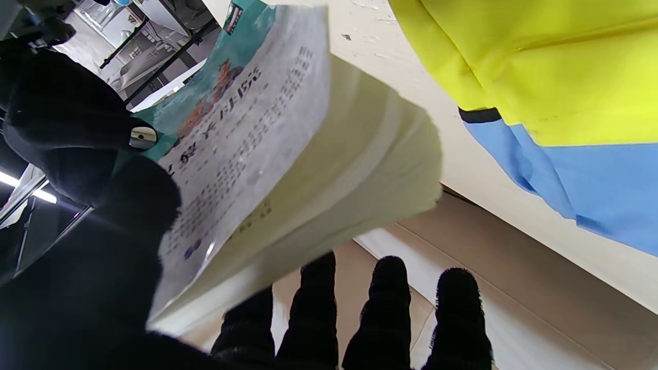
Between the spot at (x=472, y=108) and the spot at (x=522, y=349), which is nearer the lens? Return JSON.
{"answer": "spot at (x=472, y=108)"}
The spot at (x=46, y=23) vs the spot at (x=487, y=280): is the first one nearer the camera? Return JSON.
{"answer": true}
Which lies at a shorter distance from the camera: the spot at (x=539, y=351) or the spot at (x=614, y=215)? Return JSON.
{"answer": "spot at (x=614, y=215)"}
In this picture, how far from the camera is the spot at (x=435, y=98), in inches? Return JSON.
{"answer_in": 12.9}
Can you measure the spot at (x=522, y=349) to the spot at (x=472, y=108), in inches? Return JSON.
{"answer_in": 14.1}
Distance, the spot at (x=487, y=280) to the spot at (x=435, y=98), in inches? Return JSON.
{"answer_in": 11.0}
